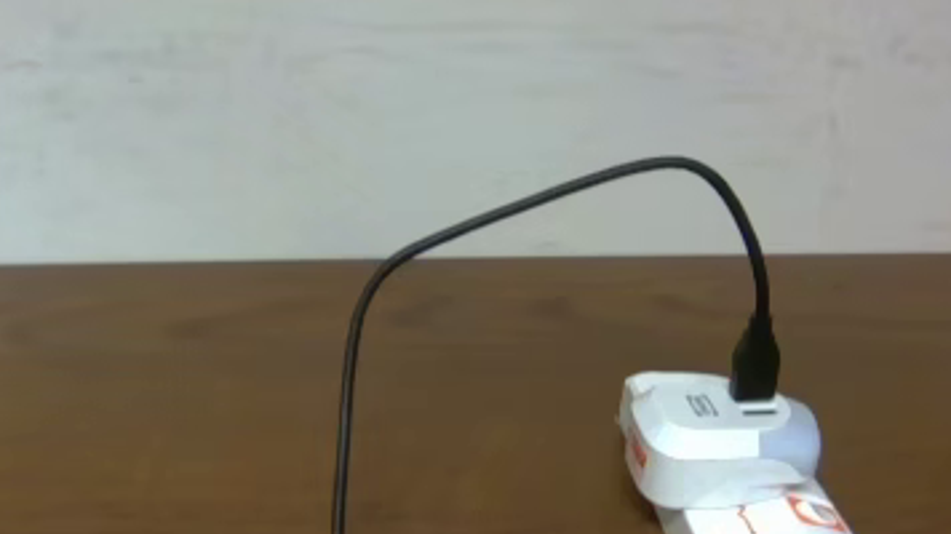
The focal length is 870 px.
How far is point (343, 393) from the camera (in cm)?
44.1
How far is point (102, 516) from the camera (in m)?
0.38
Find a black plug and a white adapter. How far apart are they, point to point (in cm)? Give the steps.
Black plug: at (754, 364), depth ≈ 33.7 cm
White adapter: at (719, 455), depth ≈ 32.7 cm
Offset across the image ≈ 3.9 cm
Depth offset = 33.7 - 32.7 = 1.0 cm
Total distance = √(offset across the image² + depth offset²) = √(3.9² + 1.0²) = 4.0 cm
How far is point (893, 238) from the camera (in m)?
0.60
